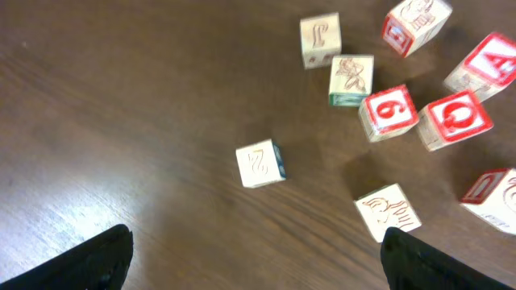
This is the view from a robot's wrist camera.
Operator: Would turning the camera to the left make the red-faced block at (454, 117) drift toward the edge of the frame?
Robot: Yes
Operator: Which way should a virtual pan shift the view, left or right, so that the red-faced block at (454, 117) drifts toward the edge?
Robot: Left
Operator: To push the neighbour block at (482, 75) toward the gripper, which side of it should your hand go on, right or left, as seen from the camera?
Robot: Right
